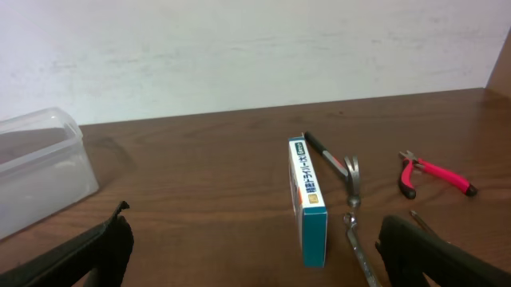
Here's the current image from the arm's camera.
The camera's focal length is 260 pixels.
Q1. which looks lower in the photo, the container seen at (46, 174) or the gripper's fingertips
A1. the gripper's fingertips

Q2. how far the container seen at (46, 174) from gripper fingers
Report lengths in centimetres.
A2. 36

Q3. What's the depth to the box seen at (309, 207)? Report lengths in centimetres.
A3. 23

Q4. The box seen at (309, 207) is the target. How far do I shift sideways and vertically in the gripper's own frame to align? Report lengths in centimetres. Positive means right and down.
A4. 5, 7

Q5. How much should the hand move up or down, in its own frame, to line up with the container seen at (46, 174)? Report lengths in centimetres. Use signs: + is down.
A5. 11

